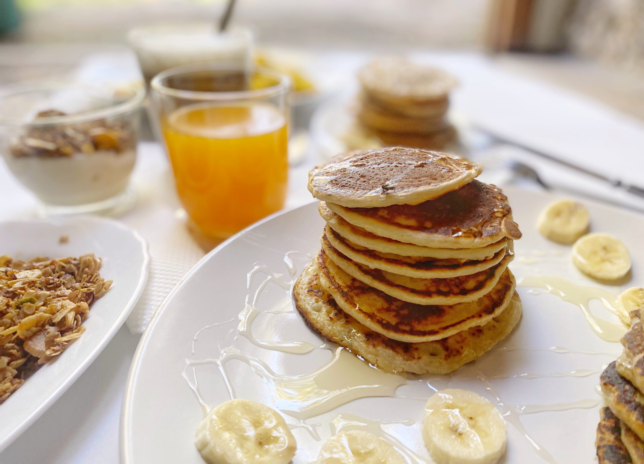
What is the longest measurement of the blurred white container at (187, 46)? Roughly 3.5 inches
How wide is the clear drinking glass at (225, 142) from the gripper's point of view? Roughly 2.8 inches
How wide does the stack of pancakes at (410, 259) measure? Roughly 3.8 inches
